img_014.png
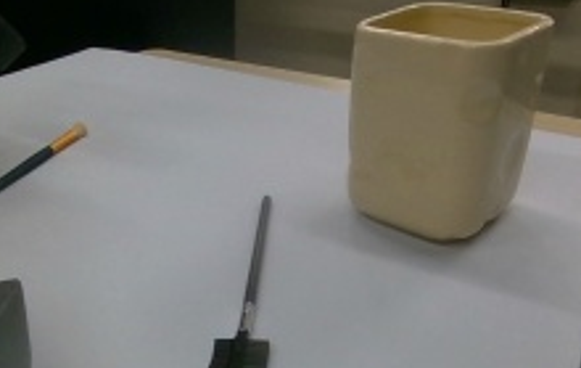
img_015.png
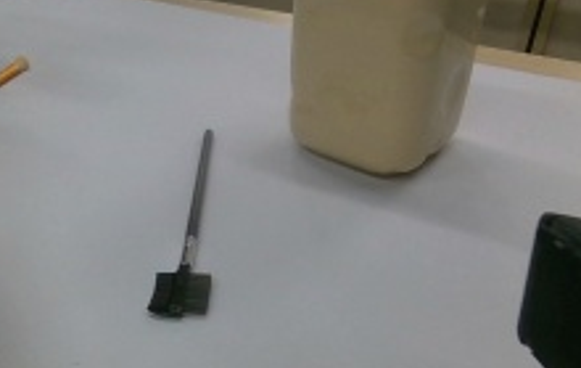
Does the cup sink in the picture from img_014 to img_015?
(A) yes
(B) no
(B)

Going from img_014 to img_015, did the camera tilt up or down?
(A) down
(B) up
(A)

